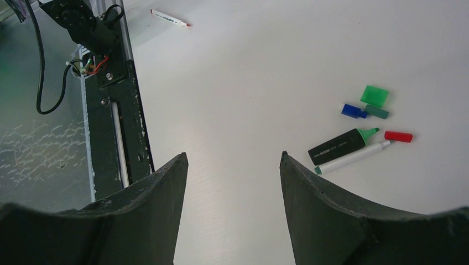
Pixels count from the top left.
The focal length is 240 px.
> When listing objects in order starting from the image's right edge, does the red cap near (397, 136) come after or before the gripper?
before
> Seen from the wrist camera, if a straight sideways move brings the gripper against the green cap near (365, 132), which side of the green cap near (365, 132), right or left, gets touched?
left
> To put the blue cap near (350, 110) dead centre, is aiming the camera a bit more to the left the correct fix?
no
